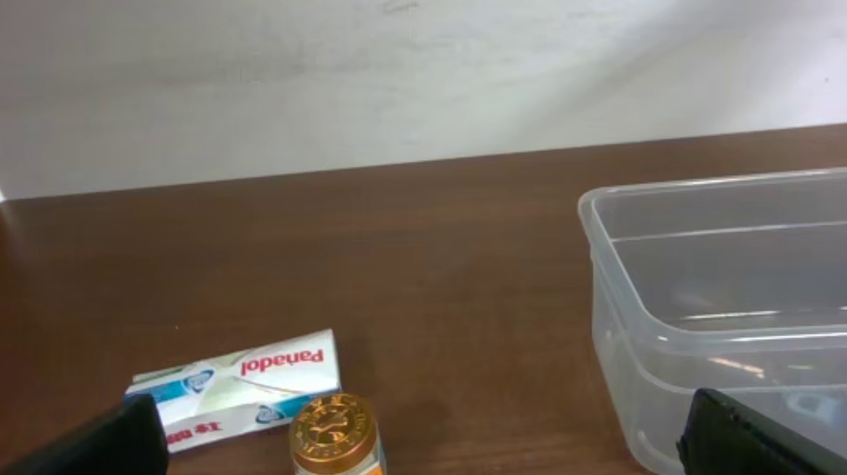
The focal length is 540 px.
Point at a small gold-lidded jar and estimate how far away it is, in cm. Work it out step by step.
Pixel: (333, 437)
Edges: (295, 469), (382, 449)
Size in pixels = √((382 − 295)² + (469 − 449)²) = 89 px
Real size ≈ 4.0 cm
Depth = focal length × real size / size in pixels = 540 × 4.0 / 89 = 24.3 cm
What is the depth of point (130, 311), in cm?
42.9
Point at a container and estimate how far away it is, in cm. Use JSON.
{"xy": [776, 277], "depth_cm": 32.4}
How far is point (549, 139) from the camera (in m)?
0.62
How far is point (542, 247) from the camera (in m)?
0.45
